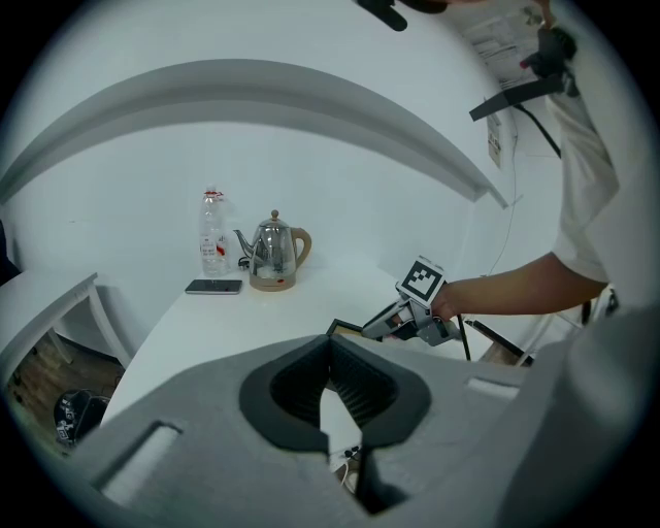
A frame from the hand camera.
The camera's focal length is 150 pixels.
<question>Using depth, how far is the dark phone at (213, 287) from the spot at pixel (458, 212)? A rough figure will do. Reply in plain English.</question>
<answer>The spot at pixel (458, 212) lies at a distance from the dark phone at (213, 287) of about 57 inches.</answer>
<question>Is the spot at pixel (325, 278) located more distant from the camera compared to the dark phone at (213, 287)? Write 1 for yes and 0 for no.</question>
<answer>1</answer>
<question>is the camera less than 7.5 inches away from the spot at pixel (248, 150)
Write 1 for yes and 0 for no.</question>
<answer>0</answer>
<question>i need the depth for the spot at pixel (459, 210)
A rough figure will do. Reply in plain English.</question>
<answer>The spot at pixel (459, 210) lies at roughly 36 inches from the camera.</answer>
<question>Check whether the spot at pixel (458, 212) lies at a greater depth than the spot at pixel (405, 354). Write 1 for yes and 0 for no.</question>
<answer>1</answer>
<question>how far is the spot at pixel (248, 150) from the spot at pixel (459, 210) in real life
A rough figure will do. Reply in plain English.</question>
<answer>From the spot at pixel (459, 210) to the spot at pixel (248, 150) it is 52 inches.</answer>
